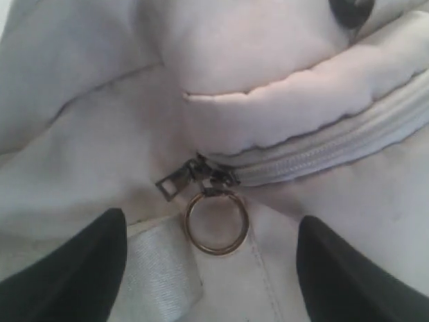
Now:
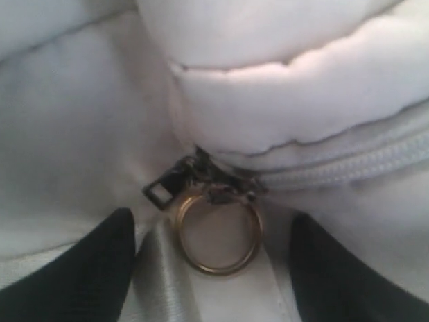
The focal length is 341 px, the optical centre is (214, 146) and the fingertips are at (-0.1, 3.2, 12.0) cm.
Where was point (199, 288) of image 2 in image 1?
[202, 265]
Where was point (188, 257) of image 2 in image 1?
[193, 240]
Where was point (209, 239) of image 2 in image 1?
[208, 224]
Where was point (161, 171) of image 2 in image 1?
[172, 170]
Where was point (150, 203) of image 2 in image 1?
[162, 195]
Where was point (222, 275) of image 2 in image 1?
[219, 255]
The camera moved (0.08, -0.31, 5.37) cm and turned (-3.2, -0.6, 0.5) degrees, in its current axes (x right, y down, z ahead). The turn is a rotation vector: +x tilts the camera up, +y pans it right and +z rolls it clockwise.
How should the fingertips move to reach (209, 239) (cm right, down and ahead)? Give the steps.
In image 1: (208, 224)
Lens distortion: small
Corrected for the turn = (208, 224) rotated by (3.2, 0.6, -0.5) degrees = (212, 204)
Disparity in y = 204 - 239 = -35 px
Pixels from centre = 204 - 146 = 58 px
Depth = (focal length * move down - pixels from centre * move ahead) / disparity = (341 * (-0.31) - 58 * 5.37) / (-35) = (-105.71 - 311.46) / (-35) = -417.17 / (-35) = 11.9 cm
Right of the camera = (x - centre x) * depth / focal length = (209 - 214) * 11.9 / 341 = -0.2 cm
Down from the camera = (y - centre y) * depth / focal length = (239 - 146) * 11.9 / 341 = 3.2 cm
Offset = (right, down, depth) - fingertips = (-0.2, 3.2, 11.9) - (-0.1, 3.2, 12.0) = (-0.1, 0.0, -0.1) cm
Between the fingers? yes
